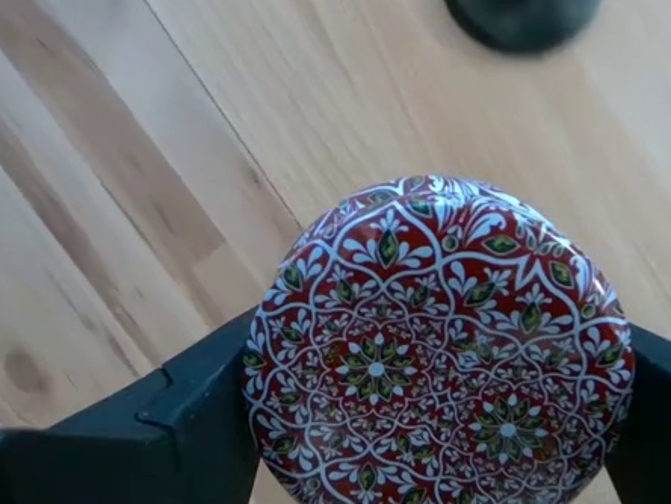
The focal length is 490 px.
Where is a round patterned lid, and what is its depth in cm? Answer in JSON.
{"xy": [440, 356], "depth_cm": 7.2}
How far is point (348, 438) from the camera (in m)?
0.075
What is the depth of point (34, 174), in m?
0.319
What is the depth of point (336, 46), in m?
0.196
